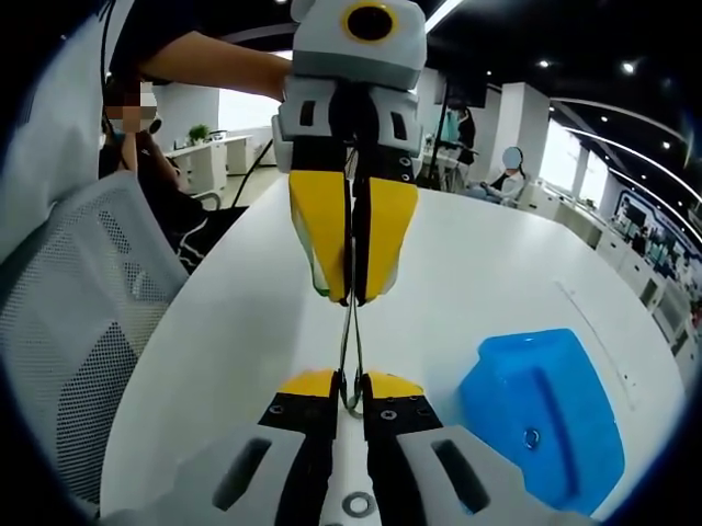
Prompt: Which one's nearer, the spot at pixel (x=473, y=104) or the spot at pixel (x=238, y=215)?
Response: the spot at pixel (x=238, y=215)

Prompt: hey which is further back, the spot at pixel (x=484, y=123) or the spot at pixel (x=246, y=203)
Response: the spot at pixel (x=484, y=123)

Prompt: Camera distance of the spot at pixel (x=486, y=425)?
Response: 0.11 meters

